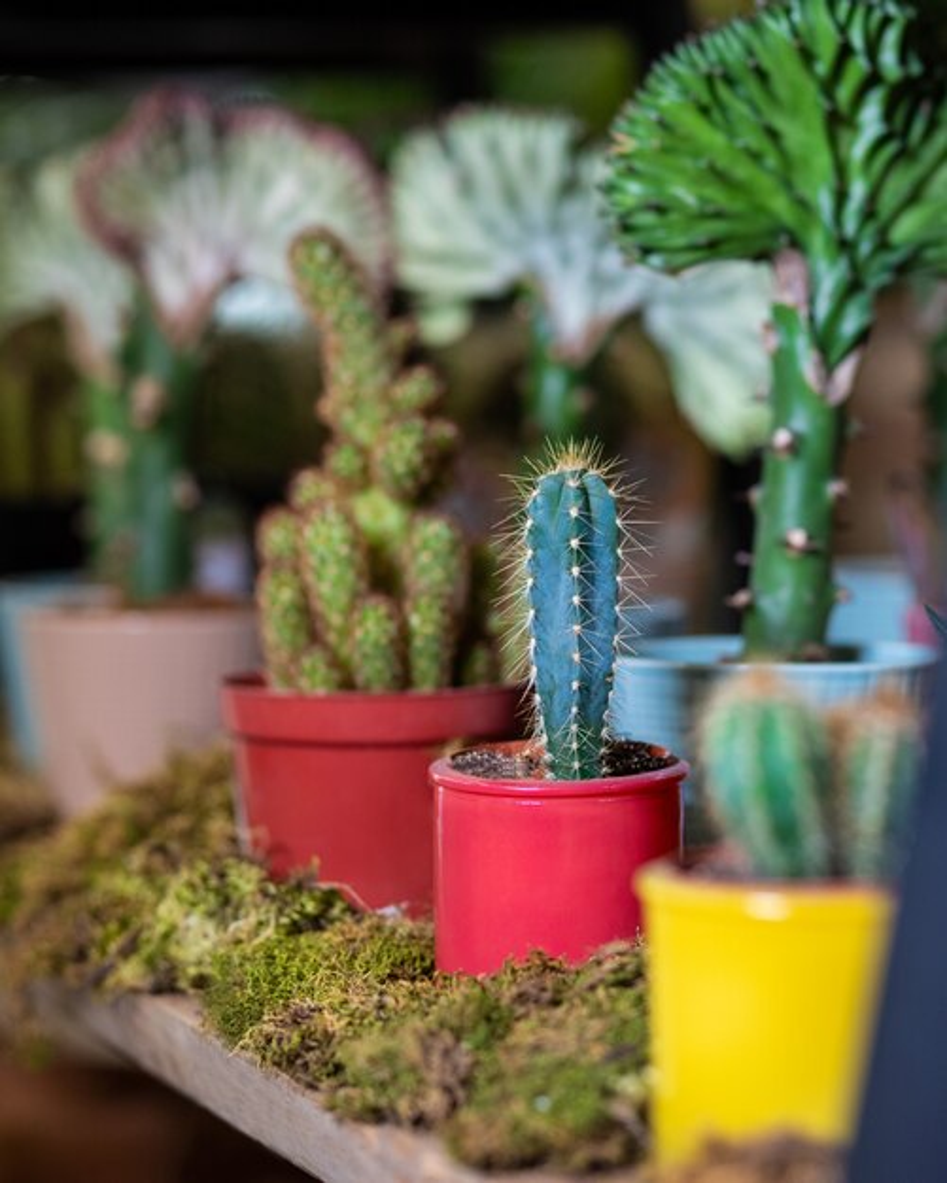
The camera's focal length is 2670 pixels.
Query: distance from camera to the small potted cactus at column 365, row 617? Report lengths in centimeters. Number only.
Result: 75.7
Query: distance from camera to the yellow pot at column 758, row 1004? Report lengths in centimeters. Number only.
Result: 54.3
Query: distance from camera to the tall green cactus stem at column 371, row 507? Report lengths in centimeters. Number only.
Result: 80.1
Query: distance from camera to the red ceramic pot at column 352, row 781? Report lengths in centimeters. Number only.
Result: 76.3
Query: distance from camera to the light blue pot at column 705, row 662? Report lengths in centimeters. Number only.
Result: 80.0
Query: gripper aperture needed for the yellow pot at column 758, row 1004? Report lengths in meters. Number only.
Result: 0.052
